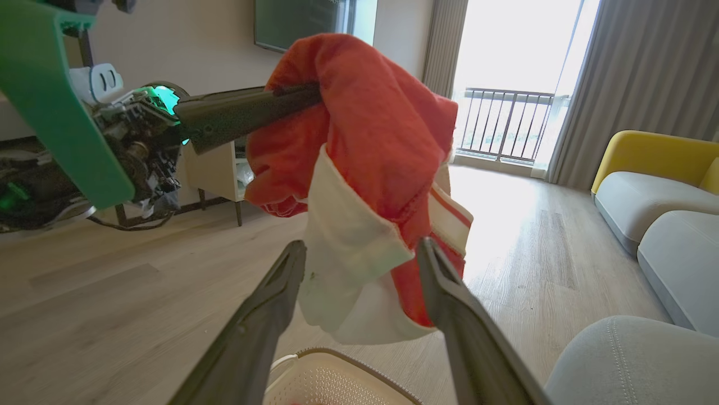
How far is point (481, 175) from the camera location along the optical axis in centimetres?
297.4

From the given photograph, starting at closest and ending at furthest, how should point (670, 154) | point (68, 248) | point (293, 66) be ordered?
point (293, 66) → point (68, 248) → point (670, 154)

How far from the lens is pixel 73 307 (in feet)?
2.64

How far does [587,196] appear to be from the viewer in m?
2.50

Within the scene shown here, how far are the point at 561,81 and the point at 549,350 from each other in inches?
122.76

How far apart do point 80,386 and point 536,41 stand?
4081mm

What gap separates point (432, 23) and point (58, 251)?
12.366 ft

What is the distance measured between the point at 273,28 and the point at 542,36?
2.91 meters

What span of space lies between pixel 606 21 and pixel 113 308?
4.11 metres

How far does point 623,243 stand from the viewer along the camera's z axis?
4.775 ft

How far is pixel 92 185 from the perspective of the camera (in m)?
0.12

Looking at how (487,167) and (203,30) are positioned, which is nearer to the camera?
(203,30)

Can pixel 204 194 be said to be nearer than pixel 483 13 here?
Yes

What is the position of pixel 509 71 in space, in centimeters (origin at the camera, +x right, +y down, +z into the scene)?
(171.1, -148.7, 314.7)

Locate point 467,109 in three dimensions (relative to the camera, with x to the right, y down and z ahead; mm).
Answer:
(1324, -1129, 3427)

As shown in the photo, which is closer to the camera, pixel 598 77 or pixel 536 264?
pixel 536 264

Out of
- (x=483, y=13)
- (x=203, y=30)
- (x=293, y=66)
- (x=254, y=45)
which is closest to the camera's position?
(x=293, y=66)

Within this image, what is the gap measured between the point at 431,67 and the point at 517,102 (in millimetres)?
1076

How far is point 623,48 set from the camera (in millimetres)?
2538

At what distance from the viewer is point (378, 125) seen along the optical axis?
0.407 feet

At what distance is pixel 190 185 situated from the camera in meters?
1.48

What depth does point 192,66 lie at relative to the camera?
1320mm

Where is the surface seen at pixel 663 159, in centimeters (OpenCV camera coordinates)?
(222.4, -31.4, 195.2)
